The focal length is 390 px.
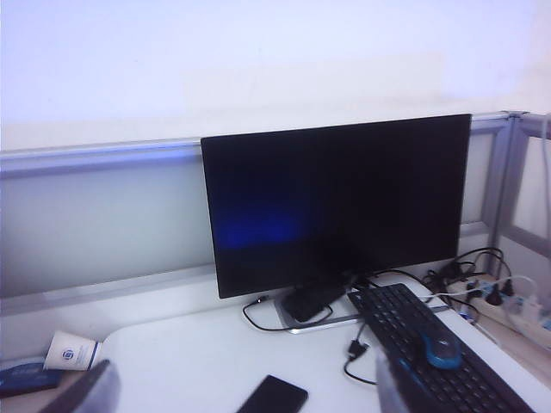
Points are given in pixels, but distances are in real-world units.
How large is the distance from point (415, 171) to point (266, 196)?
311mm

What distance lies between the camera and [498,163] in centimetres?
98.2

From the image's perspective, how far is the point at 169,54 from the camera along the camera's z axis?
730mm

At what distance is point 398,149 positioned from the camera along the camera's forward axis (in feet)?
2.522

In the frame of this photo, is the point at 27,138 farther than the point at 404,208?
No

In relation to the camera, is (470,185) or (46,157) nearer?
(46,157)

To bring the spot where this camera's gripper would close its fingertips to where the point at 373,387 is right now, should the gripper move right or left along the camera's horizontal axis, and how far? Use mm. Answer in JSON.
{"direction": "right", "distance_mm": 162}

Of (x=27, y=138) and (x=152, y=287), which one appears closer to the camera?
(x=27, y=138)

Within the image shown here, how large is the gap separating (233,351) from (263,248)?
20.5 centimetres

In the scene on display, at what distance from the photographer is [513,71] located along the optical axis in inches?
37.92

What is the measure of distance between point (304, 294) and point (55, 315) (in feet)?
1.660

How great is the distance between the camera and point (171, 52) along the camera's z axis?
730 millimetres

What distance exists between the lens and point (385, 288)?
881 millimetres

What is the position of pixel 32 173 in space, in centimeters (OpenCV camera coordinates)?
(-44.8, -6.1, 70.3)

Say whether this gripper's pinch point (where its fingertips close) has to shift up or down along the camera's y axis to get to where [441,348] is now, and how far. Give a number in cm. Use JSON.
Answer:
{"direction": "down", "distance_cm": 20.0}

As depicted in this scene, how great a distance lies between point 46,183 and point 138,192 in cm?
15.5

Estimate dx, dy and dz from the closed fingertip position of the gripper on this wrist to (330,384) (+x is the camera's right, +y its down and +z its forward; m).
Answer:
(0.090, 0.265, 0.577)

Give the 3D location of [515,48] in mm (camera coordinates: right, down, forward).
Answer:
(560, -383, 944)

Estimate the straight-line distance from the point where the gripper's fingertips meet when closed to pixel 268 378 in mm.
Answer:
636

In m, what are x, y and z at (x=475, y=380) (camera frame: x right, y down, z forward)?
(0.314, 0.283, 0.640)

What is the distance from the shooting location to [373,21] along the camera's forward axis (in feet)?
2.700

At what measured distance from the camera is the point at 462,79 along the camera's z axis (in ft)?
3.047

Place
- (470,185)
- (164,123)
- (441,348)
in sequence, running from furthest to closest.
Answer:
(470,185)
(164,123)
(441,348)

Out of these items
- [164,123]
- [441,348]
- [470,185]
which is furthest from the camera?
[470,185]

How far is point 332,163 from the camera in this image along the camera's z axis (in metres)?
0.742

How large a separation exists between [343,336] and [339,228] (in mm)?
217

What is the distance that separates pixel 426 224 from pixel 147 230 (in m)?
0.585
